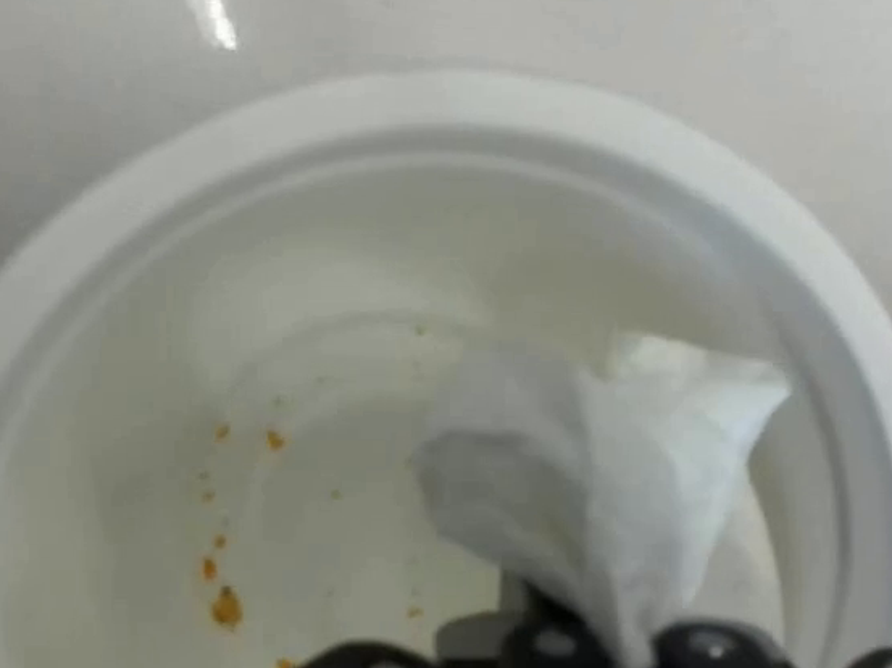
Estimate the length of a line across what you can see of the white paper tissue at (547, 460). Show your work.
True span ≈ 3.8 cm
Edges: (434, 409), (717, 538)
Span in pixels = √((717 - 434)² + (538 - 409)²) = 311 px
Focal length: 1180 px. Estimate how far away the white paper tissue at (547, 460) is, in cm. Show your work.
Depth = focal length × true span / span in pixels = 1180 × 3.8 / 311 = 14.4 cm
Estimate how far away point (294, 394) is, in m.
0.211
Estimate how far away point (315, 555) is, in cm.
22.0
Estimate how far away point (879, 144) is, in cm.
21.6
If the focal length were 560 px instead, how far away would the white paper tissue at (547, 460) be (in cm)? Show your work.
Depth = focal length × true span / span in pixels = 560 × 3.8 / 311 = 6.8 cm
